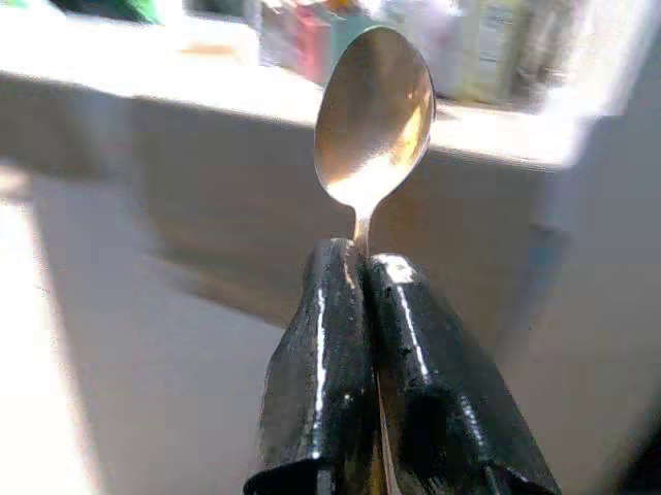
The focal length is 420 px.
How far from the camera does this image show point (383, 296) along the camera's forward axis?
7.5 cm

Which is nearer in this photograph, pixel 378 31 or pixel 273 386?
pixel 273 386

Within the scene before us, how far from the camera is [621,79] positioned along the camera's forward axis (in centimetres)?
23.1

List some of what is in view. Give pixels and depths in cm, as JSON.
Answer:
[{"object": "metal spoon", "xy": [374, 113], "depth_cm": 12.6}]

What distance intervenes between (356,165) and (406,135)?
0.017 m

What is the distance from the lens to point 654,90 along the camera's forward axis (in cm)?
23.0

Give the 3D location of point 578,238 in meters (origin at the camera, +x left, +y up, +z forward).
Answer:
(-0.166, 0.003, 0.278)

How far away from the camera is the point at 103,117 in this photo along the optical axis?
0.378 meters

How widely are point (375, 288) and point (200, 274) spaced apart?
1.246 ft

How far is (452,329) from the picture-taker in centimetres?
6.8

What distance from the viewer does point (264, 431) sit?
58mm

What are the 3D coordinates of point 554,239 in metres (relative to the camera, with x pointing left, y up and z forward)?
(-0.152, 0.003, 0.283)

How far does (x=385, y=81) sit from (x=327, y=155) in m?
0.028

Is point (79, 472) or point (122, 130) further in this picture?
point (79, 472)

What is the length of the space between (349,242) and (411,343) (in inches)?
1.44

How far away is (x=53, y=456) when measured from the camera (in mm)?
816

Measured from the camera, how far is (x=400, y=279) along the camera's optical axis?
0.077 meters

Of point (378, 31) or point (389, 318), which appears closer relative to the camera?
point (389, 318)
